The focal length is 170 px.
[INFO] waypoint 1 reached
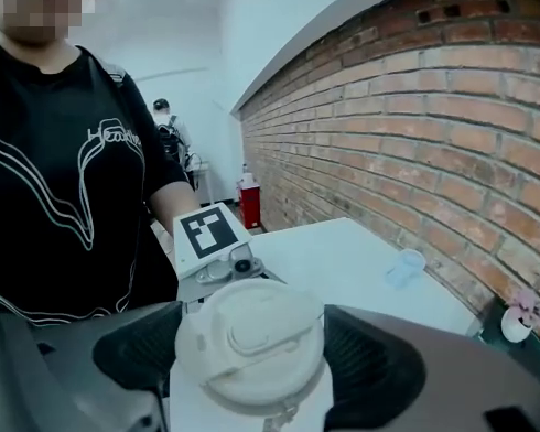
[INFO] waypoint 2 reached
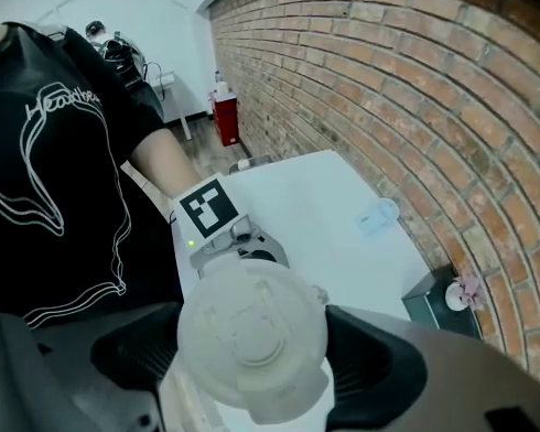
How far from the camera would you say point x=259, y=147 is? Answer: 1.275 m
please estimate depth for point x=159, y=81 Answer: 1.328 m
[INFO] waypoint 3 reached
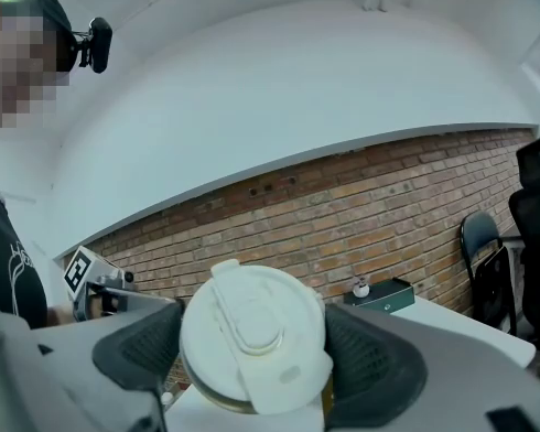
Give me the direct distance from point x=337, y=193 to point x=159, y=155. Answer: 0.898 m
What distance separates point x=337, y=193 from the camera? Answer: 0.719 m
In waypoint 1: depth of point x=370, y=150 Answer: 0.461 m
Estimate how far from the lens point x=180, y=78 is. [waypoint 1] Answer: 1.688 m
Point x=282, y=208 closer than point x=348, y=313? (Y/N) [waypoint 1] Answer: N
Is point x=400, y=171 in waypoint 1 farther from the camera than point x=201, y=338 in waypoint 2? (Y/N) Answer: Y
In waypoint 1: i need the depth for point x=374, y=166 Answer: 0.463 m
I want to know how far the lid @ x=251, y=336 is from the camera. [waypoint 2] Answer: 0.062 m
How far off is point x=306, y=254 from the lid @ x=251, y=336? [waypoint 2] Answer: 0.318 m
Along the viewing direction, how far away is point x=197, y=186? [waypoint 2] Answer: 0.169 m
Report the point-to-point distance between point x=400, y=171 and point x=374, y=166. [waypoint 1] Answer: 0.090 m
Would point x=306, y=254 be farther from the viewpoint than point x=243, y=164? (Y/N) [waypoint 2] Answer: N
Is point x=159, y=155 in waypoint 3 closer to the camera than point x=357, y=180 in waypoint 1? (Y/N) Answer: N
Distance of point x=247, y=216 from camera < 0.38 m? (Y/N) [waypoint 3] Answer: N
